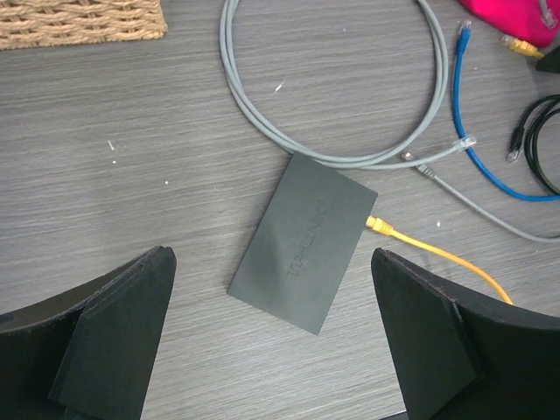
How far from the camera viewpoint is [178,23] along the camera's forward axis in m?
0.37

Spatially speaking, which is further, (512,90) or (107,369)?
(512,90)

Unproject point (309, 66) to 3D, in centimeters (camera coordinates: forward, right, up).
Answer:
(39.0, 3.2, 16.6)

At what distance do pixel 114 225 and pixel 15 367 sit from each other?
0.30 m

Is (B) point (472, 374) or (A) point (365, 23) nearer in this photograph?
(B) point (472, 374)

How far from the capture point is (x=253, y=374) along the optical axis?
1.130 ft

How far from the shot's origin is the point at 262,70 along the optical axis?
0.38 metres

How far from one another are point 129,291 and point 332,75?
358mm

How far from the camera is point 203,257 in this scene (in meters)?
0.35

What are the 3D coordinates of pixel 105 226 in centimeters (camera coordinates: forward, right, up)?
(33.6, -17.3, -1.4)

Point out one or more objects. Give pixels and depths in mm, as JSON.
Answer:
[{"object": "switch", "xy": [306, 241], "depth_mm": 343}]

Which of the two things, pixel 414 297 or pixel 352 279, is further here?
pixel 352 279

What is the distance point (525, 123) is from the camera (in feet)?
1.41

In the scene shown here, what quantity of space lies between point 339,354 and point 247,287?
0.417 feet

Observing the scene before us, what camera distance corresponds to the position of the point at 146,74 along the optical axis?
358 millimetres

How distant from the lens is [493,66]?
43.2 cm

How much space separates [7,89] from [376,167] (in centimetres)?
38.5

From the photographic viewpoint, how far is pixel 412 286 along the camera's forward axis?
0.10 metres
